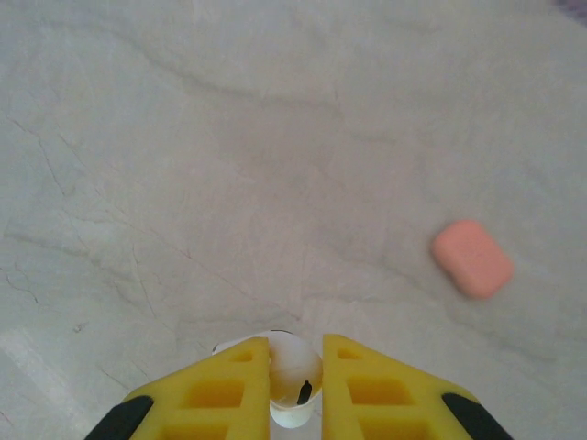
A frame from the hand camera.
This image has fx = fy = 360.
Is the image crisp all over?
No, the image is a bit soft, and the object on the right looks blurry.
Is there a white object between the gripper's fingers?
Yes, there is.
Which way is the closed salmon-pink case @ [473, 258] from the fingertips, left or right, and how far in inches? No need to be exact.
Right 5 in
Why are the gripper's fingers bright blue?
The gripper's fingers are actually yellow, with black parts on their outer sides.
